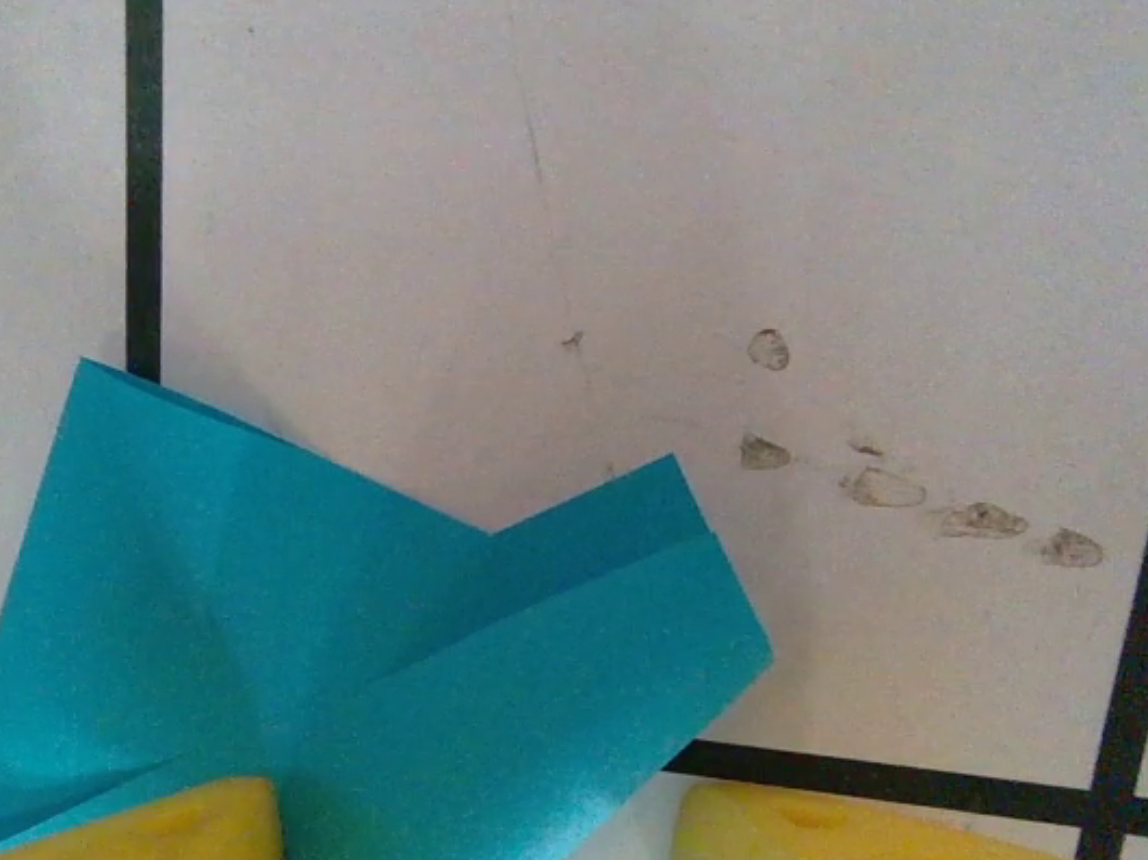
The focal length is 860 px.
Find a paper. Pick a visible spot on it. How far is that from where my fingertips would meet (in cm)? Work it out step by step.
Where the fingertips would meet: pixel (488, 818), depth ≈ 9.3 cm
Paper: pixel (453, 694), depth ≈ 8.4 cm
Ahead = object depth - fingertip depth = 8.4 - 9.3 = -0.9 cm
Right of the fingertips ≈ -0.4 cm
Down from the fingertips ≈ -1.6 cm
Distance = √(ahead² + right² + down²) = √((-0.9)² + (-0.4)² + (-1.6)²) = 1.9 cm
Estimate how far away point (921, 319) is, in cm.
7.6
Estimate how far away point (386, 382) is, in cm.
8.5
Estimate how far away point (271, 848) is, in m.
0.09
